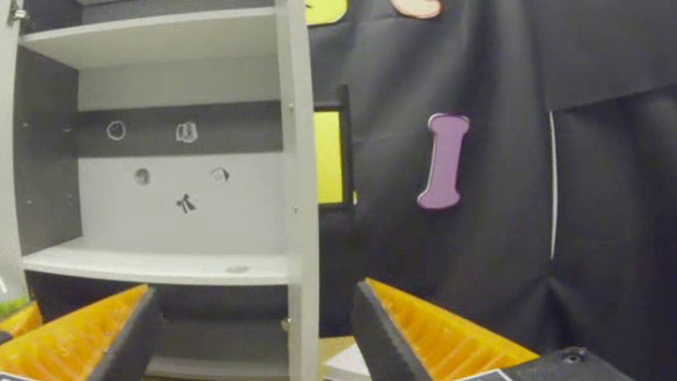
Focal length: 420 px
camera-to-spot at pixel (82, 17) distance: 70.2 centimetres
camera-to-spot at pixel (461, 52) distance: 107.6 centimetres
camera-to-spot at pixel (410, 89) distance: 108.3 centimetres
camera-to-spot at pixel (130, 63) distance: 75.0 centimetres
camera-to-spot at pixel (401, 68) distance: 107.4 centimetres
camera-to-spot at pixel (376, 113) distance: 107.7 centimetres
the spot at pixel (330, 181) distance to camera: 107.3 centimetres
straight-line distance the spot at pixel (330, 181) to the spot at pixel (401, 68): 40.3 centimetres
